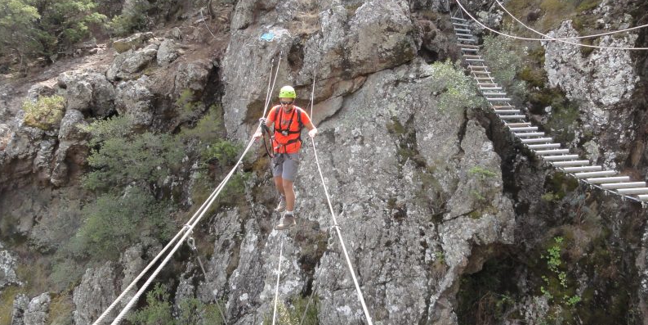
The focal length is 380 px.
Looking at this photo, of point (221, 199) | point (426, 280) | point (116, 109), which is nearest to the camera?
point (426, 280)

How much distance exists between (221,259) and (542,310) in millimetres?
7325

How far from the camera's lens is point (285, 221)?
281 inches

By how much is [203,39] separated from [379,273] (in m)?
10.8

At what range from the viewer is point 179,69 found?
12425mm

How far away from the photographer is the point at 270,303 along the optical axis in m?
8.05

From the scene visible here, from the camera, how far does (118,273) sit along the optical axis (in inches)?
408

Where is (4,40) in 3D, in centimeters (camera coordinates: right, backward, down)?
(-1085, -1358, -416)

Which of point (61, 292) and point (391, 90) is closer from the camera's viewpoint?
point (391, 90)

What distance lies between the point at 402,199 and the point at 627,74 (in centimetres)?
543

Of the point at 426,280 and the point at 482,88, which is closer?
the point at 426,280

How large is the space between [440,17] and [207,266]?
10.1 metres

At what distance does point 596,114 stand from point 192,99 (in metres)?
11.0

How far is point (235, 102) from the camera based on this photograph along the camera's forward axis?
11243 mm

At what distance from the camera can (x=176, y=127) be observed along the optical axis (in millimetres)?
12300

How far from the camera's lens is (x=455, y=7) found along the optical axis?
475 inches

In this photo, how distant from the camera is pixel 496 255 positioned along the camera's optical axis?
794cm

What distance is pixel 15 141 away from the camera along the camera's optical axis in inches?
492

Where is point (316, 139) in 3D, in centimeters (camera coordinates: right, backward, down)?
(-17, -962, -58)

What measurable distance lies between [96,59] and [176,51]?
3.74m

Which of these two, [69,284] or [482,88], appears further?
[69,284]

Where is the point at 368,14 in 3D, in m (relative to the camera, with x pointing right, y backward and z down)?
(1.17, -9.80, -3.88)

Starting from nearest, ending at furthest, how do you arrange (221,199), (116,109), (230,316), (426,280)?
(426,280) → (230,316) → (221,199) → (116,109)
